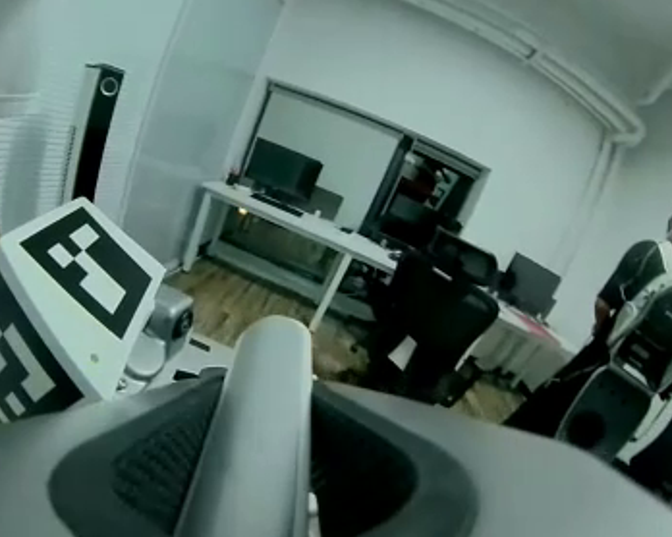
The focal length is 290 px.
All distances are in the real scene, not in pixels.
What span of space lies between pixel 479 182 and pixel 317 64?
1.83 m

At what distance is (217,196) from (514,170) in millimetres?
2642

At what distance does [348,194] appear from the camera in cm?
273.2

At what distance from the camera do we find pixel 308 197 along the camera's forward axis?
2.39m

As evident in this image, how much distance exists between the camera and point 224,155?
2.20 m

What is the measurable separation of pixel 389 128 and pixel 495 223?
51.92 inches

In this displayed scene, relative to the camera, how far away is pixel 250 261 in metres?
2.89

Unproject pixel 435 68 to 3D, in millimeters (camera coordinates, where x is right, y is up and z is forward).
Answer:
(958, 1711, 2261)

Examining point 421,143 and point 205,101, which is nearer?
point 205,101

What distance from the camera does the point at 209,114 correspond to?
1.62 metres

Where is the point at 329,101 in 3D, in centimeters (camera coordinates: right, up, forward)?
(-0.8, 148.2, 237.8)

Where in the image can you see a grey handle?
(255, 400)

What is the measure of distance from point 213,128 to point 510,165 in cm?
260.1

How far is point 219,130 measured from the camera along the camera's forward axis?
1.88 metres

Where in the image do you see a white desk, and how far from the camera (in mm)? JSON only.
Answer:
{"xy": [325, 232], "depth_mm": 2167}

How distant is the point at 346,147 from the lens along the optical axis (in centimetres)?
258.3

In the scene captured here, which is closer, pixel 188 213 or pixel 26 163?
pixel 26 163

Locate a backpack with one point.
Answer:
(651,294)

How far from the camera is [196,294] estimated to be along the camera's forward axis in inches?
78.80

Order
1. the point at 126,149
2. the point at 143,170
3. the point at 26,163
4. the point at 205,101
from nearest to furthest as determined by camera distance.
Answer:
1. the point at 26,163
2. the point at 126,149
3. the point at 143,170
4. the point at 205,101
